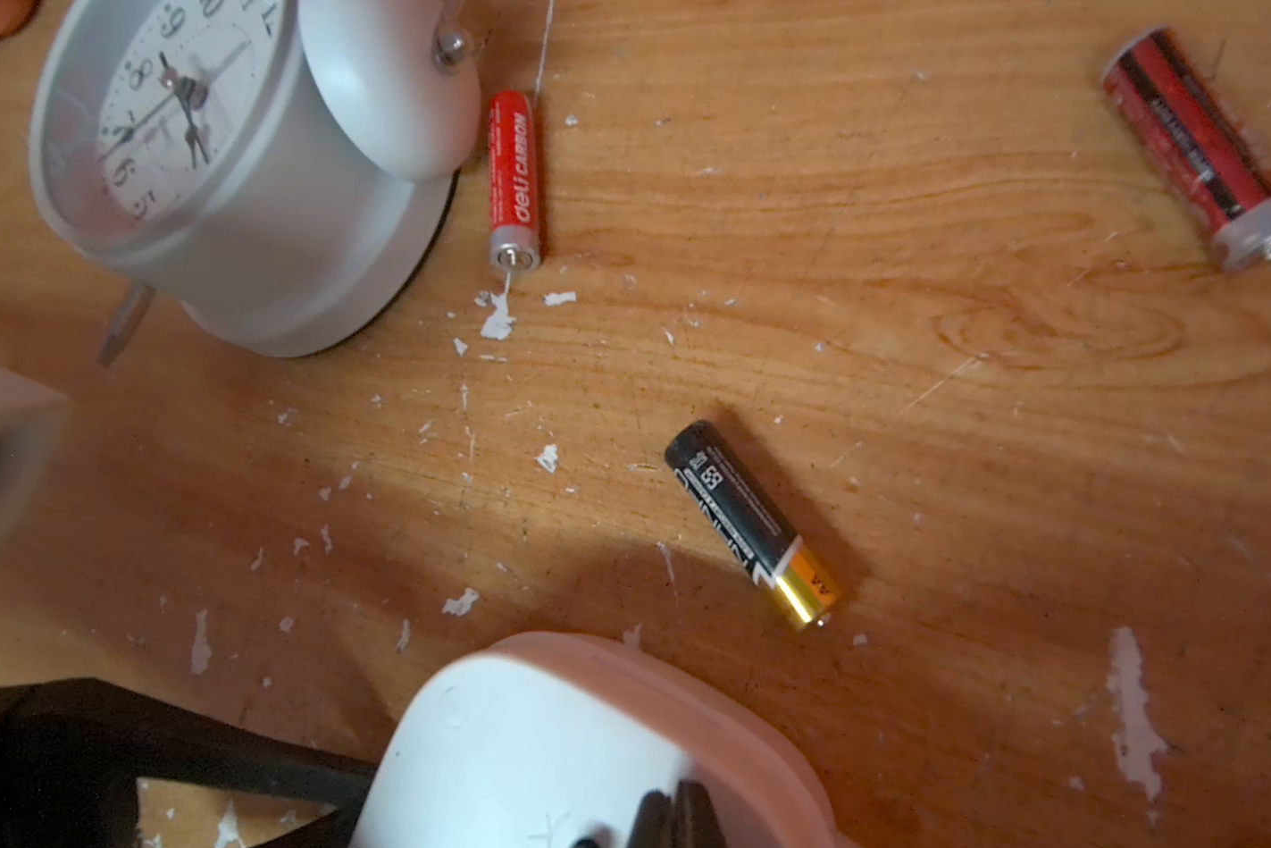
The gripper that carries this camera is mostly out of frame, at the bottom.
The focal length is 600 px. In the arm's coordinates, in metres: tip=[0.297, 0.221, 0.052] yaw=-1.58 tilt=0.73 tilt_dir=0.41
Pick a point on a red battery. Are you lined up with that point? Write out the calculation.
Red battery: at (1252, 219)
Spot straight below the gripper: (745, 760)
Error right in the picture ~ 0.098 m
Error up in the picture ~ 0.097 m
Picture right, in the arm's axes = (cos(yaw), sin(yaw)) = (cos(-1.58), sin(-1.58)) = (-0.009, -1.000)
Picture up, in the arm's axes = (-sin(yaw), cos(yaw)) = (1.000, -0.009)
Move = error right * picture right + error up * picture up = 0.098 * (-0.009, -1.000) + 0.097 * (1.000, -0.009) = (0.096, -0.099) m
New position = tip + move = (0.297, 0.221) + (0.096, -0.099) = (0.393, 0.122) m
Distance to move = sqrt(0.096**2 + (-0.099)**2) = 0.138 m
Lined up (within 0.02 m)? 0.138 >= 0.02, so no
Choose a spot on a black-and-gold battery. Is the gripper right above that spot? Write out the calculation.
Black-and-gold battery: at (746, 517)
Spot straight below the gripper: (745, 760)
Error right in the picture ~ 0.005 m
Error up in the picture ~ 0.049 m
Picture right, in the arm's axes = (cos(yaw), sin(yaw)) = (cos(-1.58), sin(-1.58)) = (-0.009, -1.000)
Picture up, in the arm's axes = (-sin(yaw), cos(yaw)) = (1.000, -0.009)
Move = error right * picture right + error up * picture up = 0.005 * (-0.009, -1.000) + 0.049 * (1.000, -0.009) = (0.049, -0.005) m
New position = tip + move = (0.297, 0.221) + (0.049, -0.005) = (0.346, 0.216) m
Distance to move = sqrt(0.049**2 + (-0.005)**2) = 0.049 m
Lined up (within 0.02 m)? 0.049 >= 0.02, so no
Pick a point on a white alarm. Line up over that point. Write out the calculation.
White alarm: at (258, 100)
Spot straight below the gripper: (745, 760)
Error right in the picture ~ -0.102 m
Error up in the picture ~ 0.139 m
Picture right, in the arm's axes = (cos(yaw), sin(yaw)) = (cos(-1.58), sin(-1.58)) = (-0.009, -1.000)
Picture up, in the arm's axes = (-sin(yaw), cos(yaw)) = (1.000, -0.009)
Move = error right * picture right + error up * picture up = -0.102 * (-0.009, -1.000) + 0.139 * (1.000, -0.009) = (0.140, 0.101) m
New position = tip + move = (0.297, 0.221) + (0.140, 0.101) = (0.437, 0.322) m
Distance to move = sqrt(0.140**2 + 0.101**2) = 0.173 m
Lined up already (within 0.02 m)? 0.173 >= 0.02, so no
